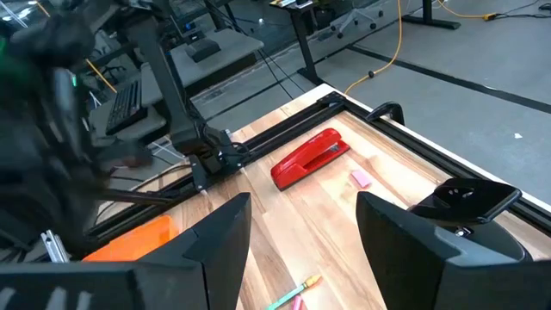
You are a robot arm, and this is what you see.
The pink eraser located at (360, 179) sits four hundred forty-six millimetres from the gripper's fingertips.
From the hand's current position, the black tape dispenser located at (469, 200) is to the right.
Projected onto the approach axis, the distance from the fingertips to the black tape dispenser located at (469, 200) comes to two hundred one millimetres.
